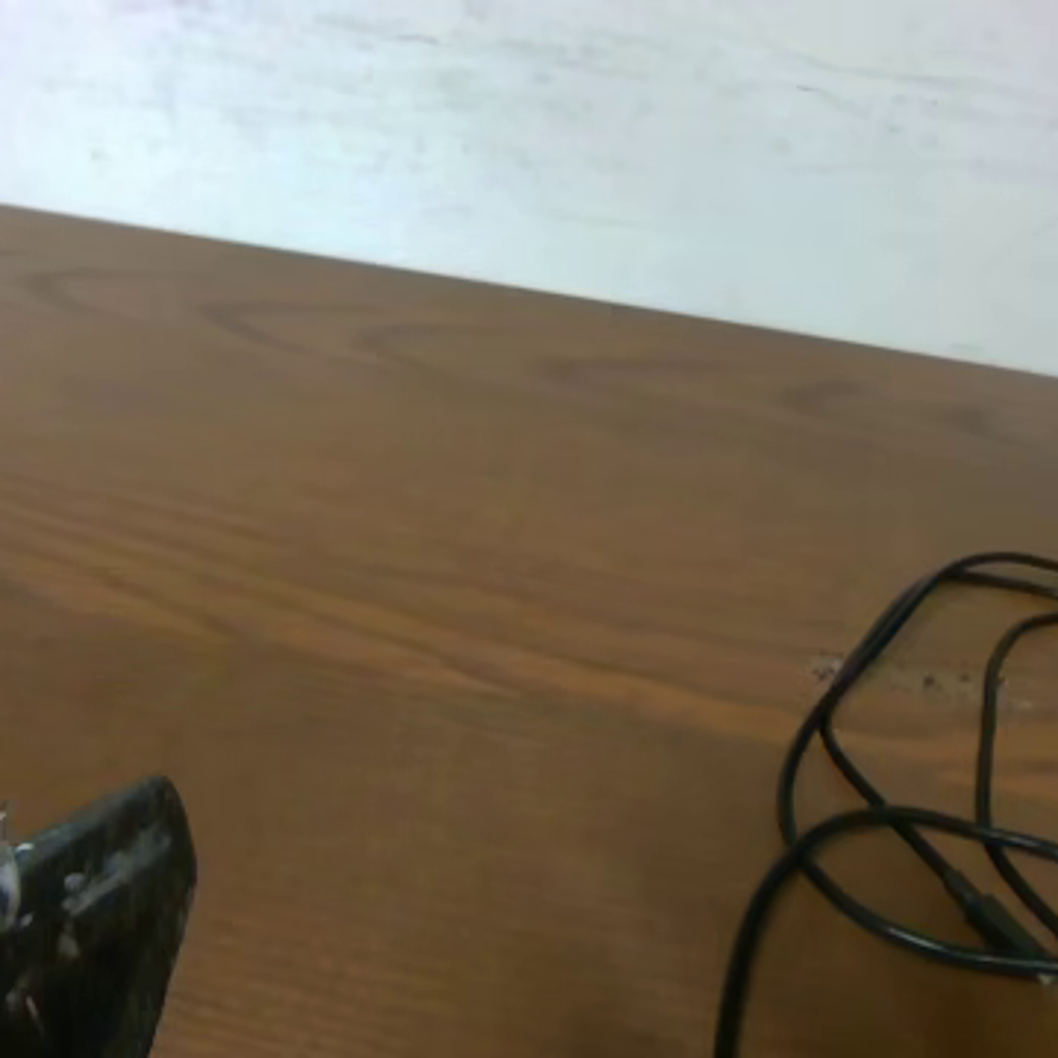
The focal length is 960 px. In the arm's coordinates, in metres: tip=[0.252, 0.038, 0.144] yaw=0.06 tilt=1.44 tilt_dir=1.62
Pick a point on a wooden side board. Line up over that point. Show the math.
Wooden side board: at (404, 553)
Going straight down, the gripper lands: below the image
Error right in the image ~ -0.084 m
Error up in the image ~ 0.248 m
Image right, in the arm's axes = (cos(yaw), sin(yaw)) = (cos(0.06), sin(0.06)) = (0.998, 0.060)
Image up, in the arm's axes = (-sin(yaw), cos(yaw)) = (-0.060, 0.998)
Move = error right * image right + error up * image up = -0.084 * (0.998, 0.060) + 0.248 * (-0.060, 0.998) = (-0.099, 0.242) m
Target = tip + move = (0.252, 0.038) + (-0.099, 0.242) = (0.153, 0.280) m
Length of the move = sqrt((-0.099)**2 + 0.242**2) = 0.261 m
Already lined up (within 0.02 m)? 0.261 >= 0.02, so no
